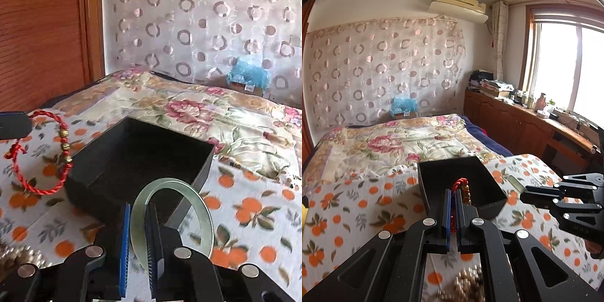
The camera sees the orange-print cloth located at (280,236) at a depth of 20.6 cm.
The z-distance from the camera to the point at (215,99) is 120.4 cm.
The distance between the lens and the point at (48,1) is 83.2 cm.
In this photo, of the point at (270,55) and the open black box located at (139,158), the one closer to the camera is the open black box located at (139,158).
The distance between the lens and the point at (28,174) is 28.0 cm.
